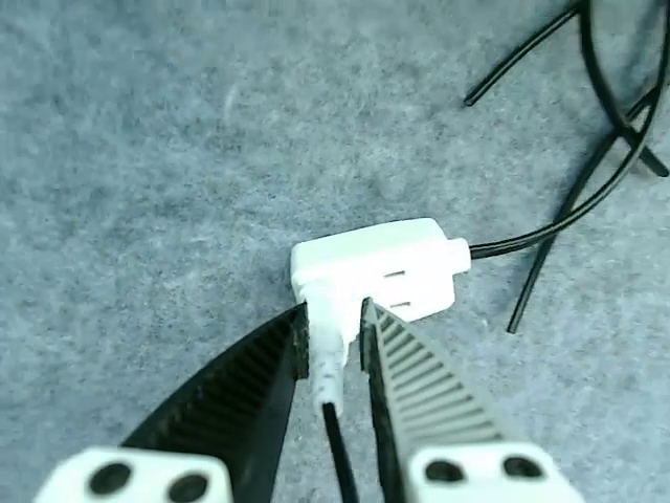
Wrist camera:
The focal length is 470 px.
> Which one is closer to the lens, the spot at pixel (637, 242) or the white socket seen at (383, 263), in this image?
white socket seen at (383, 263)
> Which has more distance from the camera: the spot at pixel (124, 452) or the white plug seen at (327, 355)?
white plug seen at (327, 355)
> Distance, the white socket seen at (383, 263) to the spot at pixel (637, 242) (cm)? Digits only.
11.7
